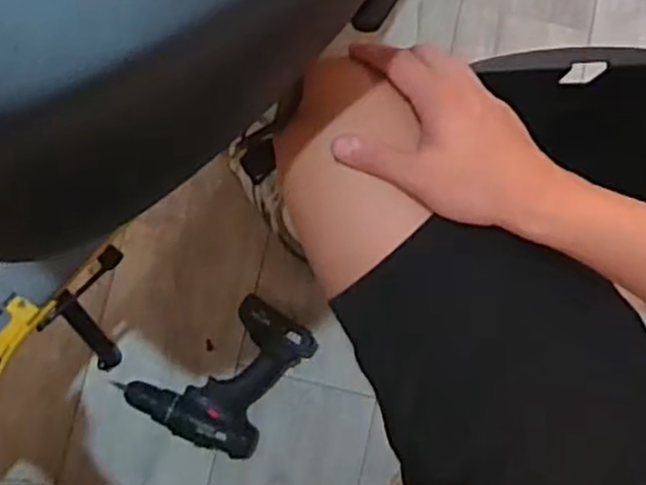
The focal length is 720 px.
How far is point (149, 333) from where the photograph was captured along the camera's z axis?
3.265ft

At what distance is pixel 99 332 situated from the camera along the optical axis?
3.095 feet

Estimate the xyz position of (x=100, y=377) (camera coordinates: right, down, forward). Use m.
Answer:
(-0.299, 0.182, 0.965)

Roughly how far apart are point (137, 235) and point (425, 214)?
61.8cm

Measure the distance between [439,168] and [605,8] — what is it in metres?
0.81

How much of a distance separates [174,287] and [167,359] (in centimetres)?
9.9

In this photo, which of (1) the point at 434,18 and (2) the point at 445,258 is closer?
(2) the point at 445,258

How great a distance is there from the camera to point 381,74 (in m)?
0.48

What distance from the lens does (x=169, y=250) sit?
1001 millimetres

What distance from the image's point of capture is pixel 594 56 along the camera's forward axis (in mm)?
741

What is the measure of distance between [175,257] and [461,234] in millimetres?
615

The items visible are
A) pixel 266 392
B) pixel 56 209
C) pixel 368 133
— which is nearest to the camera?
pixel 56 209

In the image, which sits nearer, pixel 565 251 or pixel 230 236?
pixel 565 251

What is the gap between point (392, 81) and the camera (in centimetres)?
47.7

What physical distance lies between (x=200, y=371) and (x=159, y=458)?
0.12 meters

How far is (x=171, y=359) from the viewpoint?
991mm

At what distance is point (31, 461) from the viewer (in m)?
0.97

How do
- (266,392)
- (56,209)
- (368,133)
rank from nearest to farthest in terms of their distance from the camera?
1. (56,209)
2. (368,133)
3. (266,392)

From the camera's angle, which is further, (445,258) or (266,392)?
(266,392)

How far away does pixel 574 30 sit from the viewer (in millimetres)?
1100

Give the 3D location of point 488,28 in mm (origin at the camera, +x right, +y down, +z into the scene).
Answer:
(247, -320, 1089)

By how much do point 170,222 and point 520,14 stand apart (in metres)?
0.61

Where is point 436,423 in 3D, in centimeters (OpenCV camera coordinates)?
(7.9, 12.6, 51.2)
